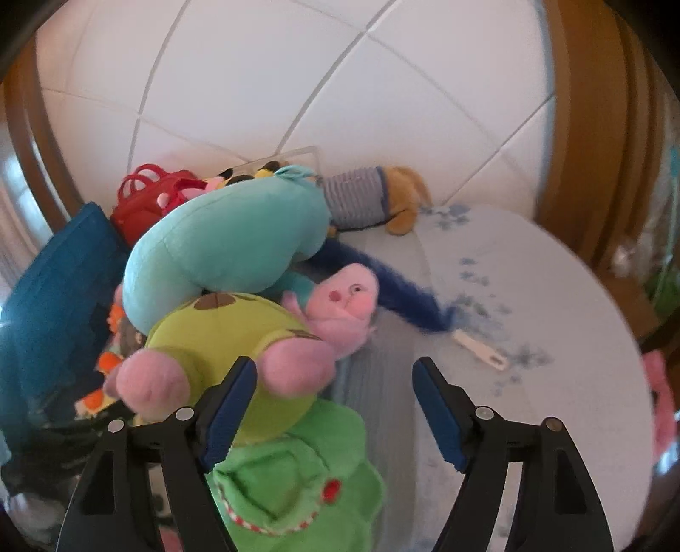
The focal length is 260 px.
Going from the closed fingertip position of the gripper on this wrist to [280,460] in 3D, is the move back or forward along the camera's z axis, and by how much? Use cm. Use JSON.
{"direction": "forward", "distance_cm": 4.6}

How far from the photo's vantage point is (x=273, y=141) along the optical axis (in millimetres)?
534

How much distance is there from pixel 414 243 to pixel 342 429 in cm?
39.1

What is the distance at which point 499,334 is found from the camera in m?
0.328

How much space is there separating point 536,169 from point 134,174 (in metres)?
1.051

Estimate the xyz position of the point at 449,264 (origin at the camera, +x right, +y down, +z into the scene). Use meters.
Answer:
(0.208, -0.047, 0.445)

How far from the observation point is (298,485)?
0.164 metres

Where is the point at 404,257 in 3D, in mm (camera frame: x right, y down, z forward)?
(131, -63, 483)

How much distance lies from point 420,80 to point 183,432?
0.645 m

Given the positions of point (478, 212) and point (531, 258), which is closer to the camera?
point (531, 258)

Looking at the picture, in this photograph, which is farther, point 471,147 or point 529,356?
point 471,147

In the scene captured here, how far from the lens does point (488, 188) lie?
57.3 cm

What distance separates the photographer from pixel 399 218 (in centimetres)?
51.6

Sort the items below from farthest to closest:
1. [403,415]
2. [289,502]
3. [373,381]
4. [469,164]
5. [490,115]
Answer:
1. [469,164]
2. [490,115]
3. [373,381]
4. [403,415]
5. [289,502]

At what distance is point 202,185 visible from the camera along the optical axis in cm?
31.4

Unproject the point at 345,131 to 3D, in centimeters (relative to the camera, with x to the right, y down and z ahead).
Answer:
(2.4, -35.8, 51.3)

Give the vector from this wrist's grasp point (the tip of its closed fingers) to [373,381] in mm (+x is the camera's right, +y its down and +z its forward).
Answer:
(49, 84, 199)

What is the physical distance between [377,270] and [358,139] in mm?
331

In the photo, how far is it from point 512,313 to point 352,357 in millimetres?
262

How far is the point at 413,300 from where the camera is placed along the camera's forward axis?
37.2 centimetres

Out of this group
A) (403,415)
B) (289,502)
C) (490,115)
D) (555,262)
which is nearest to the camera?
(289,502)

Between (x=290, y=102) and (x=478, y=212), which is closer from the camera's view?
(x=290, y=102)

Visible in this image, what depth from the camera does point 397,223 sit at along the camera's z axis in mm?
522

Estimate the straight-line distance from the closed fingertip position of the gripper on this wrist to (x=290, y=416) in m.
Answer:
0.064

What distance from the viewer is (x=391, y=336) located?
371mm

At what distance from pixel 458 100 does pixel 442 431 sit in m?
0.638

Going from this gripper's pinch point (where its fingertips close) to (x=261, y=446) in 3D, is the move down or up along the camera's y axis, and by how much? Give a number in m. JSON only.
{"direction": "down", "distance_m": 0.090}
